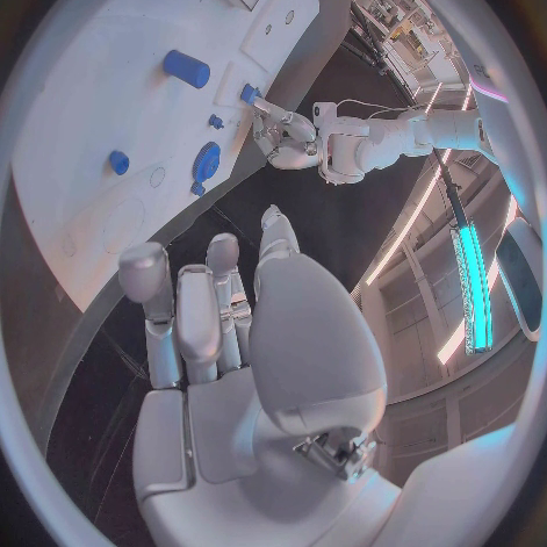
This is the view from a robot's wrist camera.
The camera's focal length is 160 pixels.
Input: Which has the larger depth value, point column 397, row 369 or point column 137, row 234?
Output: point column 397, row 369
Input: What depth would a depth sensor at the camera report for point column 135, row 217? No need to be exact.
Output: 15 centimeters
Input: How far back is point column 396, row 353 relative to point column 172, row 121, as seen by the camera? No need to be exact.
Output: 185 centimeters
Input: Which of point column 402, row 193 and point column 232, row 121 is the camera farther from?
Output: point column 402, row 193
Input: What's the 3D distance point column 396, row 353 to point column 137, row 234? No need to be exact.
Output: 303 centimeters
Input: Tell me how far it is between point column 135, row 217 and point column 172, row 121. No need to be exact.
Output: 10 centimeters
Input: Find the distance between point column 402, row 193 and point column 397, row 369. No need to be exact.
Output: 223 centimeters
